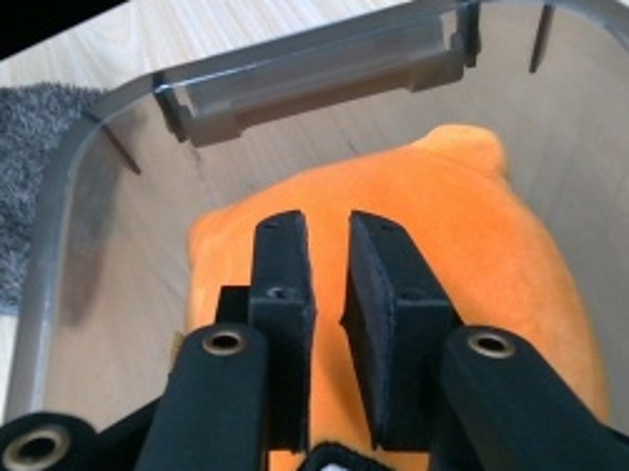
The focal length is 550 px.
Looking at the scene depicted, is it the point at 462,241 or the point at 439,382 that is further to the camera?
the point at 462,241

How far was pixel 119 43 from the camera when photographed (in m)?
0.383

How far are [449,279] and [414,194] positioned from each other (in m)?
0.043

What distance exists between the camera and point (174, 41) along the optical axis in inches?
14.70

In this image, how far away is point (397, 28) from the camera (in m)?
0.160

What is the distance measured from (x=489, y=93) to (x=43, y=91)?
0.260 m

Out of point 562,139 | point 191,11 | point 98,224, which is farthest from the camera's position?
point 191,11

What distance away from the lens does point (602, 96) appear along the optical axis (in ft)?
0.499

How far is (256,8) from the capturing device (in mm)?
376

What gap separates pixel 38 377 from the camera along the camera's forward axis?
11.6 centimetres

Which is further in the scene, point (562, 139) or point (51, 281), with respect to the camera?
point (562, 139)

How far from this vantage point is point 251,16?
0.372m

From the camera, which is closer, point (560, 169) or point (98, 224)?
point (98, 224)

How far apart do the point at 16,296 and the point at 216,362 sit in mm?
251

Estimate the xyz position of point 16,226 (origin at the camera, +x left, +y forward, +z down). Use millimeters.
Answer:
(160, 280, -5)

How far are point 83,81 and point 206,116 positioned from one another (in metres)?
0.246

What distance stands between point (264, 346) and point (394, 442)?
0.026 metres

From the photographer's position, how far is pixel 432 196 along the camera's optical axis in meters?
0.147

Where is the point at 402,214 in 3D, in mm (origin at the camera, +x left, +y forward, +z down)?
(-22, 140, -6)

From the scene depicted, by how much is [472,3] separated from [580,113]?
0.045 meters

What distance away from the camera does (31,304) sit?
4.99 inches

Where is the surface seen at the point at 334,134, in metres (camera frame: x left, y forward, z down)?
(-0.010, 0.305, -0.057)

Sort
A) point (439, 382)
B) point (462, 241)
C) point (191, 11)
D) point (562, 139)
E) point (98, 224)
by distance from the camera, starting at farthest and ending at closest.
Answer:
point (191, 11), point (562, 139), point (98, 224), point (462, 241), point (439, 382)
